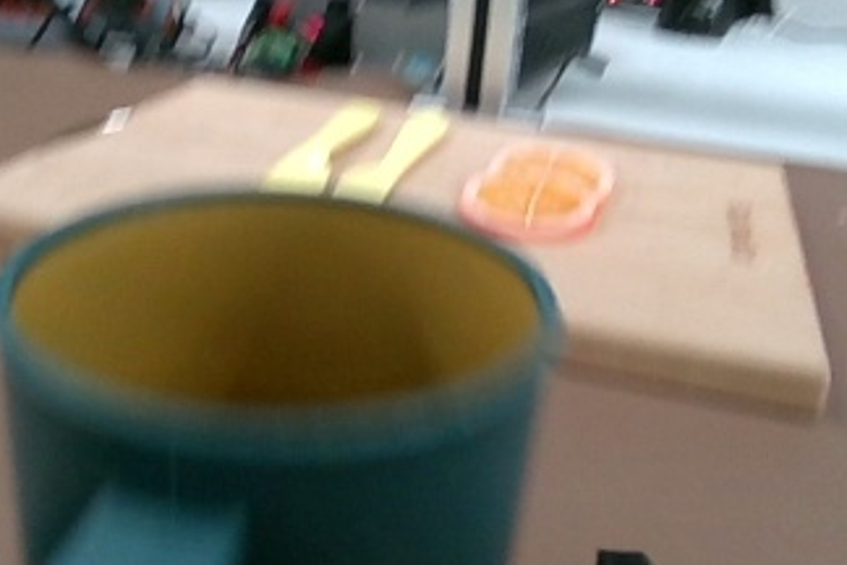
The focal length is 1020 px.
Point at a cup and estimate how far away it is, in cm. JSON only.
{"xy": [273, 391], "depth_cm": 18.5}
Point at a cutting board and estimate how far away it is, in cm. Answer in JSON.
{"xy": [683, 291], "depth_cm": 36.0}
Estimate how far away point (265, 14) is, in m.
0.781
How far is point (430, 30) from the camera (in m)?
0.729
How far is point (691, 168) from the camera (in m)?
0.500
